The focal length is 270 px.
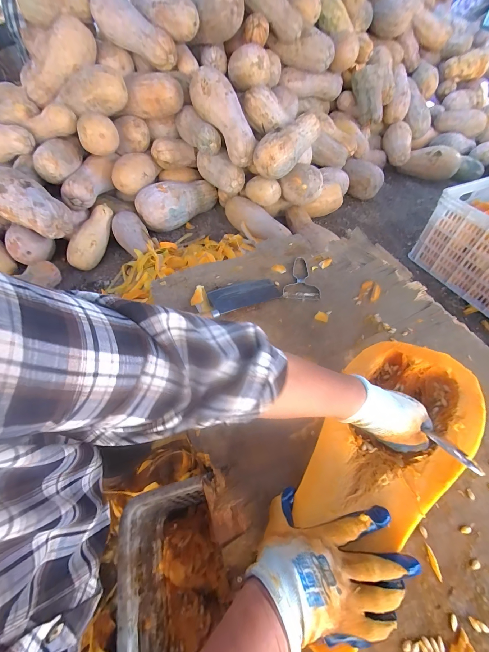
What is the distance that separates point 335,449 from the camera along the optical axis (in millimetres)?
389

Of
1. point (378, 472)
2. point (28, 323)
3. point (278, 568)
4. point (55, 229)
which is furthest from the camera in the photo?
point (55, 229)

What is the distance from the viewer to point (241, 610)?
26.1 centimetres

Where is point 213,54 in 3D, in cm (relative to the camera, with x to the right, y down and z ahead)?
(-15.1, -131.8, 129.0)

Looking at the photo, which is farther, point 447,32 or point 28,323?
point 447,32

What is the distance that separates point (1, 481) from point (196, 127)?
4.473 feet

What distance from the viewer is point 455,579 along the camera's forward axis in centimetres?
35.1

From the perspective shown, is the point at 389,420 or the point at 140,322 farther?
the point at 389,420

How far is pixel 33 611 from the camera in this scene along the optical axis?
17.4cm

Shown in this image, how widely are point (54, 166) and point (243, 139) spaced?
2.436 feet

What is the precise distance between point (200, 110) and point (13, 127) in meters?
0.719

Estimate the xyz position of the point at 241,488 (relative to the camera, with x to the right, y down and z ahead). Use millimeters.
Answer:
(-5, 261, 428)

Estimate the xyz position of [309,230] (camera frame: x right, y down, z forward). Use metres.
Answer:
(0.278, -0.407, 1.136)

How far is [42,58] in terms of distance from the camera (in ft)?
3.494

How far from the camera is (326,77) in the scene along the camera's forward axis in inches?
60.67

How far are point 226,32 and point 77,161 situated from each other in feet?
2.979

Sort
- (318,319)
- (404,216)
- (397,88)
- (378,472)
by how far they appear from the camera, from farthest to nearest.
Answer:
1. (397,88)
2. (404,216)
3. (318,319)
4. (378,472)

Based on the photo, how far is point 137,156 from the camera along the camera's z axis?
1.174m

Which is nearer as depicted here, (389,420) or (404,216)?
(389,420)

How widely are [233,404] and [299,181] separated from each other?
3.816 ft

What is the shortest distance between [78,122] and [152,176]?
12.16 inches

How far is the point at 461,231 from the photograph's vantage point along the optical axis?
100.1cm

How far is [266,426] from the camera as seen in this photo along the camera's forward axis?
19.32 inches
